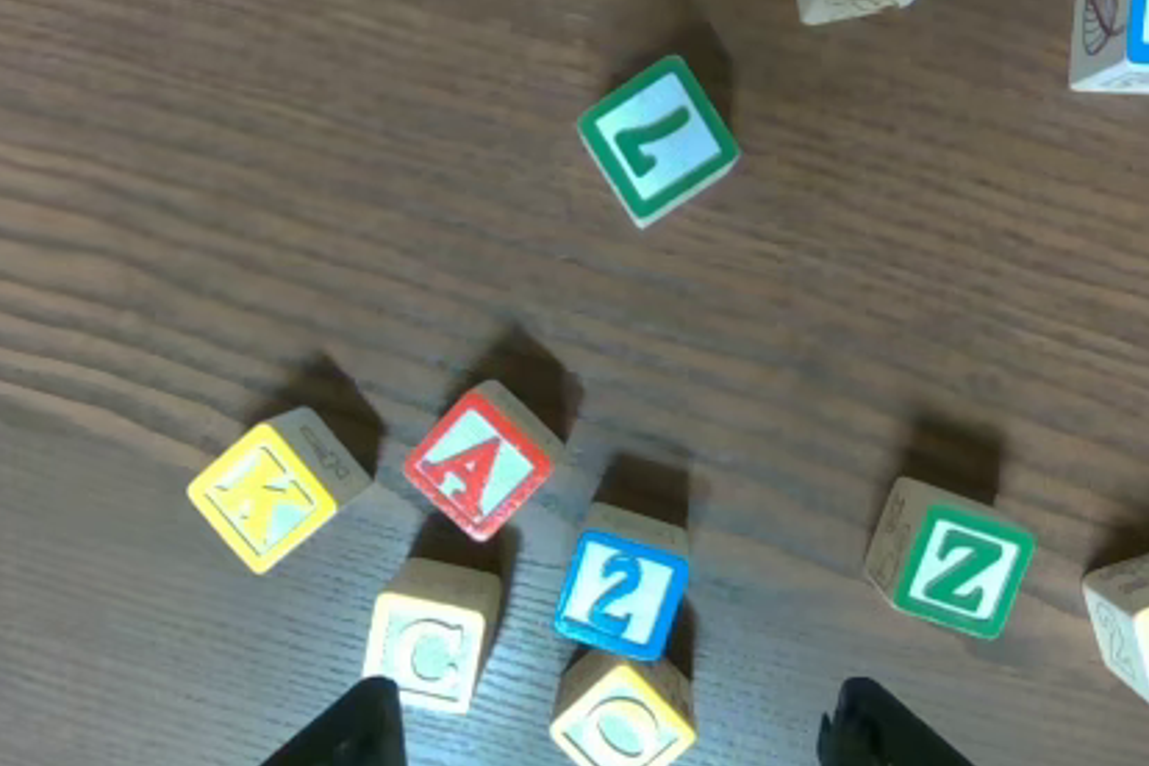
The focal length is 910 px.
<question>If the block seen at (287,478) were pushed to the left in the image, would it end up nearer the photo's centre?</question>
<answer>no</answer>
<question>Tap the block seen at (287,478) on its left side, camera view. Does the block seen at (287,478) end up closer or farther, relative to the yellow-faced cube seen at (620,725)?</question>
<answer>closer</answer>
